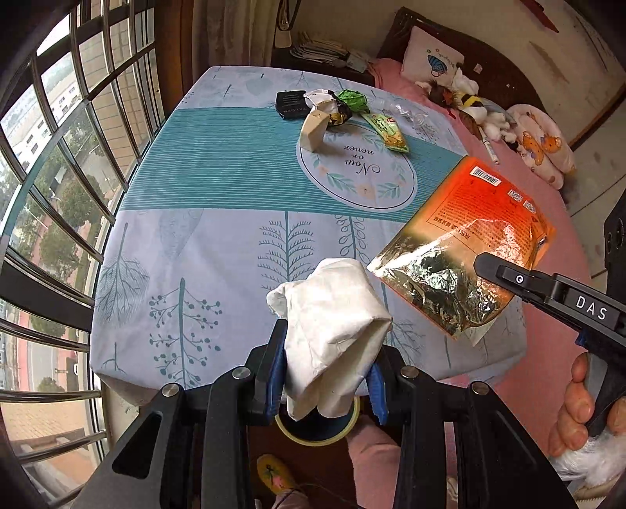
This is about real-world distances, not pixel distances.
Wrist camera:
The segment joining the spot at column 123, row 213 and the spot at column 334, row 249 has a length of 280 millimetres.
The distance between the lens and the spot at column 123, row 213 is 225 millimetres.
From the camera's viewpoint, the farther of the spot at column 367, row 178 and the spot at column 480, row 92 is the spot at column 480, row 92.
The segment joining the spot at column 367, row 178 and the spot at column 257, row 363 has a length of 317 millimetres.
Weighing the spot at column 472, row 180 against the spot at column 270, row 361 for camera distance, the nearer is the spot at column 270, row 361.
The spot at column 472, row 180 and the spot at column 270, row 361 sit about 203 millimetres from each other.
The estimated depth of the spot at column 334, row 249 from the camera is 278 millimetres.
